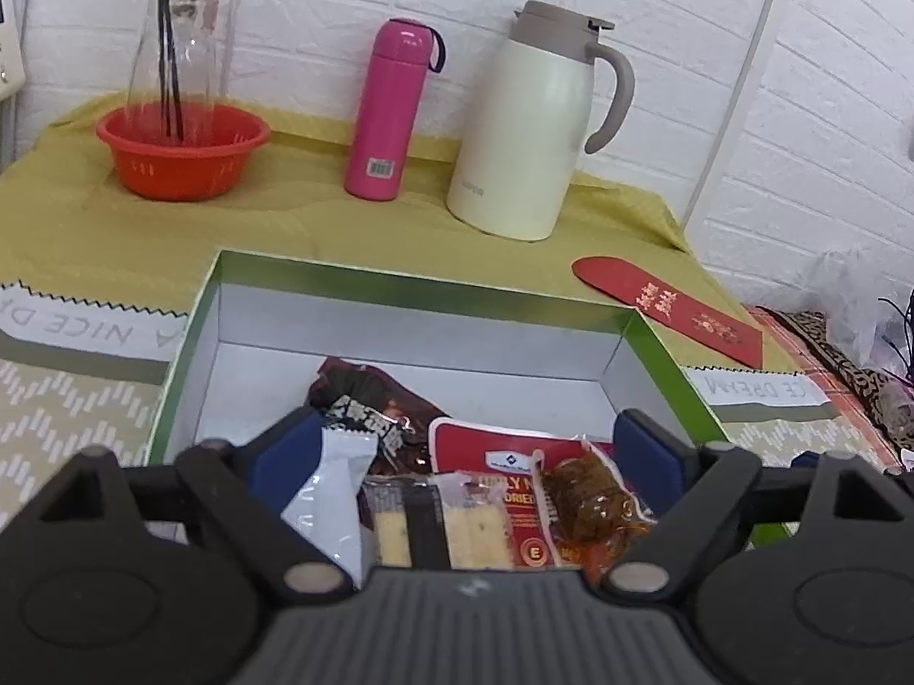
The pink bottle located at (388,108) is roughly 6.3 centimetres across.
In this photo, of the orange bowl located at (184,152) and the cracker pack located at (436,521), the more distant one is the orange bowl.
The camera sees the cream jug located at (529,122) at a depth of 56.1 centimetres.
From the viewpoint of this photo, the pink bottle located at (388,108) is 55.6 centimetres away.
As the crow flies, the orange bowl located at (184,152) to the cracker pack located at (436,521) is 37.8 centimetres.
